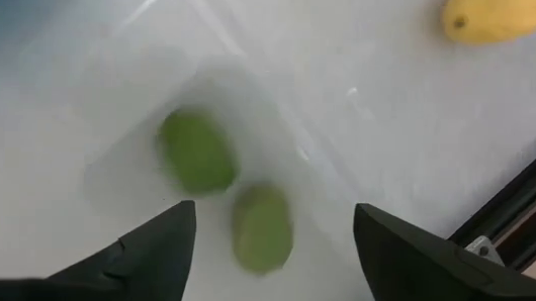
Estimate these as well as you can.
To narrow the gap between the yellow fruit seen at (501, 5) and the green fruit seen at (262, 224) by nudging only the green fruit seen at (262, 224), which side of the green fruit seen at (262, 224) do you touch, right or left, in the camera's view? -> Left.
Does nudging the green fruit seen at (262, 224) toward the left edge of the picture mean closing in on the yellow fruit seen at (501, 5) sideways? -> No.
